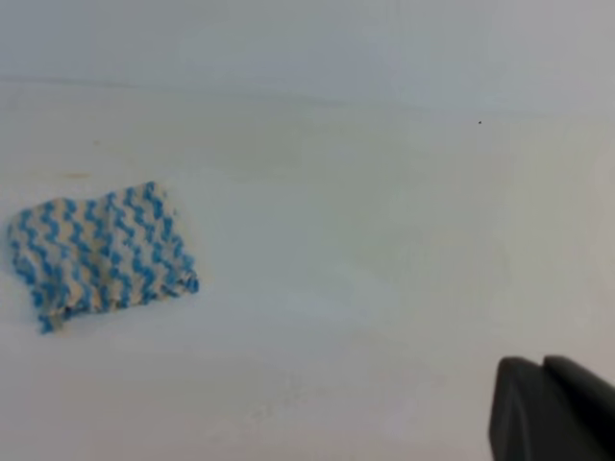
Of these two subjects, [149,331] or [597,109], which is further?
[597,109]

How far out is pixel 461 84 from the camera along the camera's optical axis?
58.3cm

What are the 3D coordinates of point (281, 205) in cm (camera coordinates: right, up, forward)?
(-1.2, 3.2, 44.1)

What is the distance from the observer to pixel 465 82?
1.908 ft

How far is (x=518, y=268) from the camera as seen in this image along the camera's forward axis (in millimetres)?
419

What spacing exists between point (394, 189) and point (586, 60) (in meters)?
0.263

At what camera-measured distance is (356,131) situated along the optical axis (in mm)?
545

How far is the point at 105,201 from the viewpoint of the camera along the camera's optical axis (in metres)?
0.395

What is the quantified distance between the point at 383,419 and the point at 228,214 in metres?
0.188

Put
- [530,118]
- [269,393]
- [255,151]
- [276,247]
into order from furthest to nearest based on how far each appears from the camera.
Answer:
[530,118] → [255,151] → [276,247] → [269,393]

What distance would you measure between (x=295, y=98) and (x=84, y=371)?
36.5cm

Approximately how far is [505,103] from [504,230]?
205 mm

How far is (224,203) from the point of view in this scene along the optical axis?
0.433 meters

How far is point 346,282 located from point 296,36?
273 millimetres

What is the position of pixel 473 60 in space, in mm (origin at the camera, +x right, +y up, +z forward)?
(170, 181, 568)

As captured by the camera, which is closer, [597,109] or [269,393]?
[269,393]

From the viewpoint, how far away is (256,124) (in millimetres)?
531

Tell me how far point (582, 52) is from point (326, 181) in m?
0.302

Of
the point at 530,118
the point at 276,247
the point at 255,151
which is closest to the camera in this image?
the point at 276,247

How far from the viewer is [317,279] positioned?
382 millimetres

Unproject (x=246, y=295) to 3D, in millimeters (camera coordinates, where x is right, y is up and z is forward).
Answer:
(-31, -30, 362)

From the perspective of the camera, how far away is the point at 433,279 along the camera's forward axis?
0.398 m

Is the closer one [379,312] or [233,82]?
[379,312]
